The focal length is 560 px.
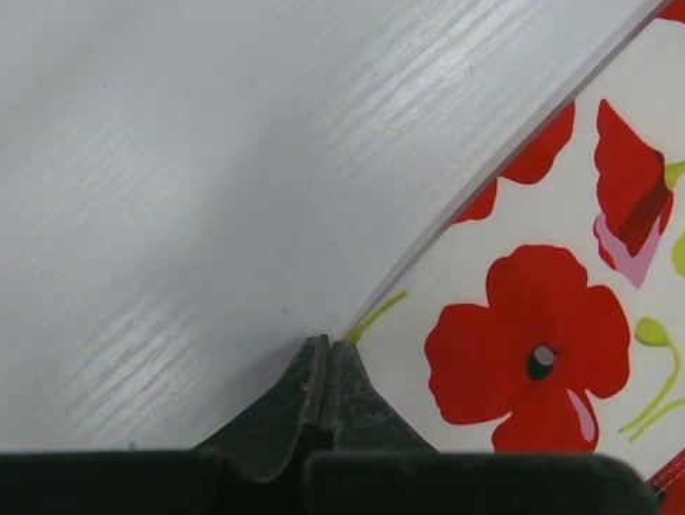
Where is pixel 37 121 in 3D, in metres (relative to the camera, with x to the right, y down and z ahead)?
(-0.073, -0.033, 0.136)

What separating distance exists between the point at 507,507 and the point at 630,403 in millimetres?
145

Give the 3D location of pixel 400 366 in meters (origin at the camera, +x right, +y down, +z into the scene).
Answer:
(0.016, 0.030, 0.150)

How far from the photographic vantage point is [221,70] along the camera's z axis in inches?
5.48

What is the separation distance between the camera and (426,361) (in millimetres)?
150

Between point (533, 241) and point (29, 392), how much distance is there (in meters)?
0.139

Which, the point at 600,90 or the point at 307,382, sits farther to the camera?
the point at 600,90

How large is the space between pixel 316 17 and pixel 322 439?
10.5 centimetres

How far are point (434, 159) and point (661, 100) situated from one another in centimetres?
6.5

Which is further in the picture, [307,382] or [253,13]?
[253,13]

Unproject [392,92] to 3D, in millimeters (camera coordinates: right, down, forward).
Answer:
(13, -42, 144)

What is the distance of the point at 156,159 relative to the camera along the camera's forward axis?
0.139 meters

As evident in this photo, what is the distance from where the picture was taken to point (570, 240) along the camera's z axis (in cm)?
15.1

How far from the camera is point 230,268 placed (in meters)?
0.144

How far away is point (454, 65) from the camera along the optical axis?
145 mm

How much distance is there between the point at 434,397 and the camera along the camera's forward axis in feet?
0.495

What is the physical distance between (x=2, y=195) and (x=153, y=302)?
0.044 m

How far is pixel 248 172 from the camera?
142 millimetres

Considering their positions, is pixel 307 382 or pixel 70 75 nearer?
pixel 307 382

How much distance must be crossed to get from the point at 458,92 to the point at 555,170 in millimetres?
34

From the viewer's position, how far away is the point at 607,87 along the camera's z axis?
0.492 ft
